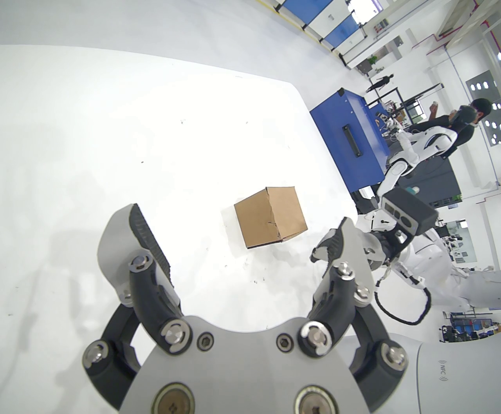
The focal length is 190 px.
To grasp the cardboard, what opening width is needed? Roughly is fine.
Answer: 11cm
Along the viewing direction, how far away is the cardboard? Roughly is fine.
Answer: 28cm
